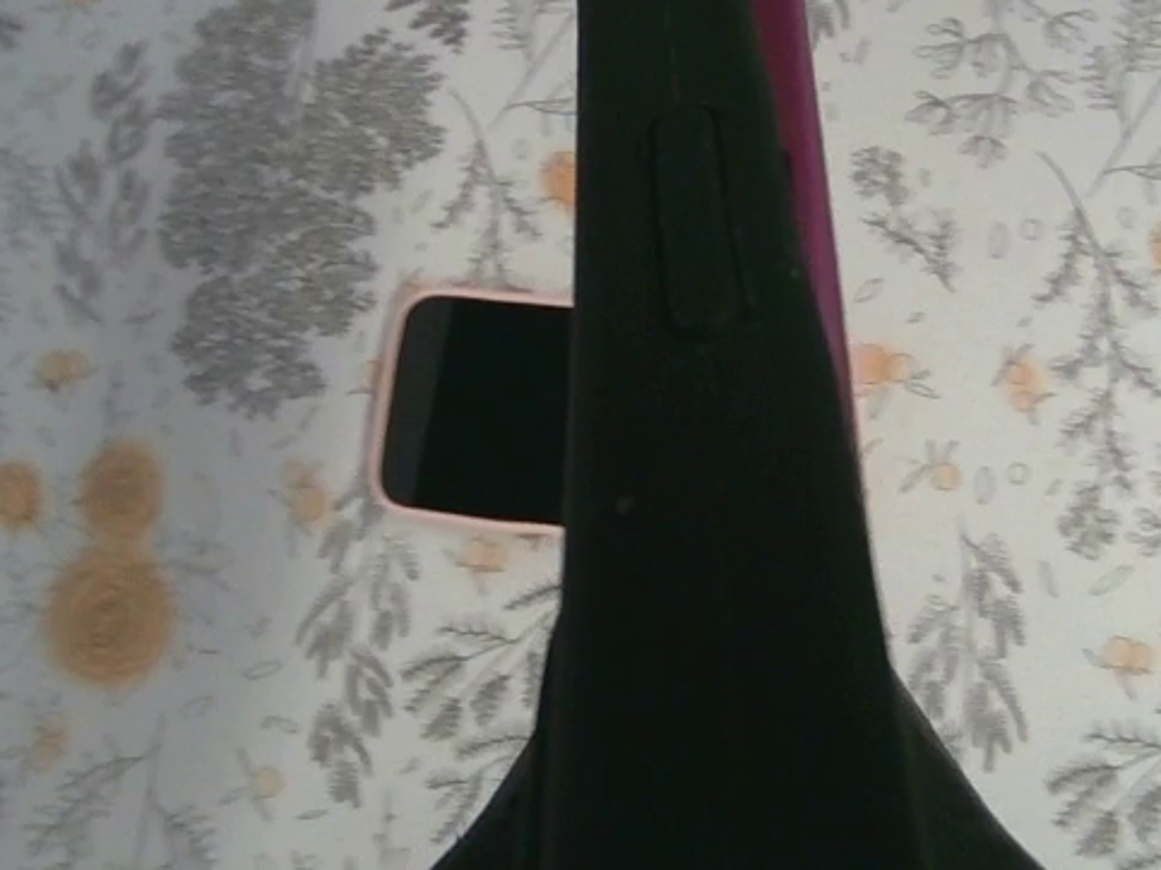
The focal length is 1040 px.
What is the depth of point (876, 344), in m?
0.34
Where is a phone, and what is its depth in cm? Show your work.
Position in the image: (472, 424)
Edges: (464, 519), (483, 292)
Size in pixels = √((483 - 464)² + (519 - 292)²) = 228 px
Actual size ≈ 7.3 cm
Depth = focal length × actual size / size in pixels = 1040 × 7.3 / 228 = 33.3 cm
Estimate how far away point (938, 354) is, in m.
0.34
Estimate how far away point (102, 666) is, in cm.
34.3
